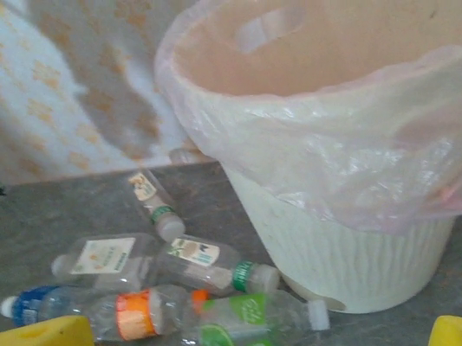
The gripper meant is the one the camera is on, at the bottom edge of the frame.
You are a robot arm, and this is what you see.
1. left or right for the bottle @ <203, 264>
left
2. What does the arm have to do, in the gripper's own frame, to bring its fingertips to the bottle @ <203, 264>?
2.9 inches to the left; 7.2 inches down; 11.2 inches forward
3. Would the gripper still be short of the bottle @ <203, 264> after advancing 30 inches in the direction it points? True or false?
false
